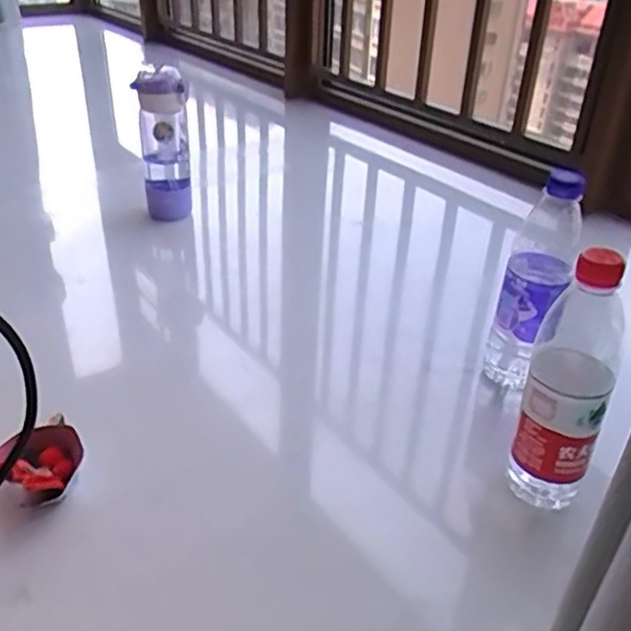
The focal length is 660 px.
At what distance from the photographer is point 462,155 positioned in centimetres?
120.9

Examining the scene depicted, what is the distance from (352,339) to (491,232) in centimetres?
67.6

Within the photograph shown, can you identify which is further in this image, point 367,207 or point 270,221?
point 270,221

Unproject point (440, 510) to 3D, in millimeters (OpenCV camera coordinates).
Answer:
(325, 508, 1711)

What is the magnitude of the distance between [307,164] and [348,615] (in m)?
1.409

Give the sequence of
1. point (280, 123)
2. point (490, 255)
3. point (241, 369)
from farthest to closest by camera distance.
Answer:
point (241, 369), point (280, 123), point (490, 255)

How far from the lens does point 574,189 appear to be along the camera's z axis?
57.7 centimetres

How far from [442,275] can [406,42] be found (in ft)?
1.543

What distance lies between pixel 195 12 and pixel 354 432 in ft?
4.192

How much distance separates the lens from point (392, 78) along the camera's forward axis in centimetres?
132.1

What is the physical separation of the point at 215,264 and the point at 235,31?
77.1 centimetres

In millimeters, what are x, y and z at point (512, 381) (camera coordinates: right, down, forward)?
(208, 70, 692)

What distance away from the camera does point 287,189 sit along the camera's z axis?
5.744 feet

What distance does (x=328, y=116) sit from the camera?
59.20 inches

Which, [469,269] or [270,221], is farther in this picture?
[270,221]

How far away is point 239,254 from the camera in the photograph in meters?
2.083

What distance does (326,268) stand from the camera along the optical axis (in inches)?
69.73

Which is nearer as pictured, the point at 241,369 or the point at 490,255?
the point at 490,255

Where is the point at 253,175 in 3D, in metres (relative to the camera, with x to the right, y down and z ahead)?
(-0.178, -0.399, 1.873)

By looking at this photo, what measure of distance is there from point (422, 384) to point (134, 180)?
4.854ft

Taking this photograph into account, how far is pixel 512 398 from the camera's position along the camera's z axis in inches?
27.10

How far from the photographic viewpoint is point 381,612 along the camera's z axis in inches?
80.49

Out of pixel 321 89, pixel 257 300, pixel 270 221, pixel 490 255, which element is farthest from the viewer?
pixel 257 300
